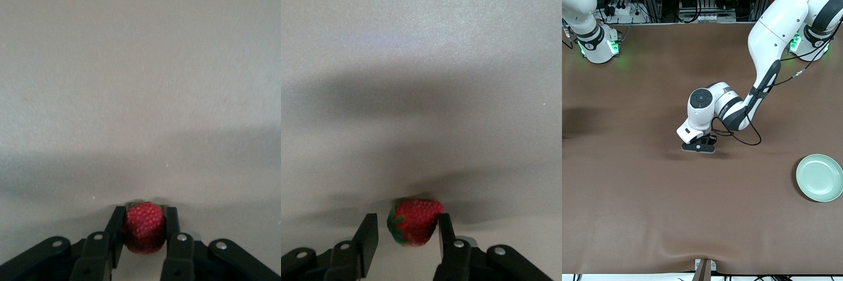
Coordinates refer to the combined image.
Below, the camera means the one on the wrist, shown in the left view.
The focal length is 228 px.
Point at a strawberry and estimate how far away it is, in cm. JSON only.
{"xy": [144, 226], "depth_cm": 13.8}
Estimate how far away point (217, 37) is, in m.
0.160
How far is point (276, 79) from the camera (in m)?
0.163
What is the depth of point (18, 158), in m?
0.159
